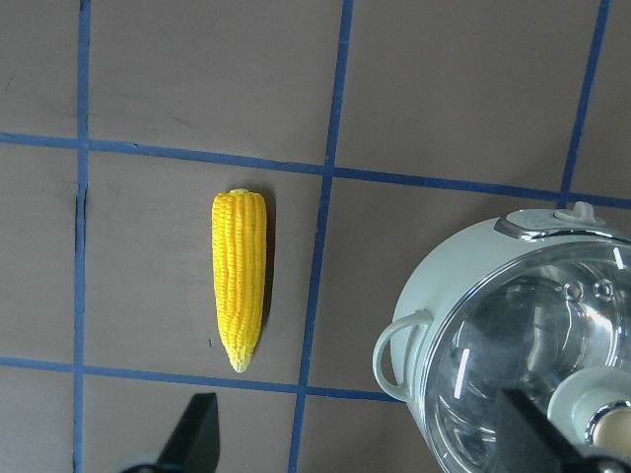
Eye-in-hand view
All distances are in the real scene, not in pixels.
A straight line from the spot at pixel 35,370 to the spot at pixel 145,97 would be 0.314 m long.
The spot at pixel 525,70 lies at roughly 0.439 m from the camera.
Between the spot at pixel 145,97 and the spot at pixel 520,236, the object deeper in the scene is the spot at pixel 145,97.
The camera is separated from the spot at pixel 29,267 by 0.466 m.
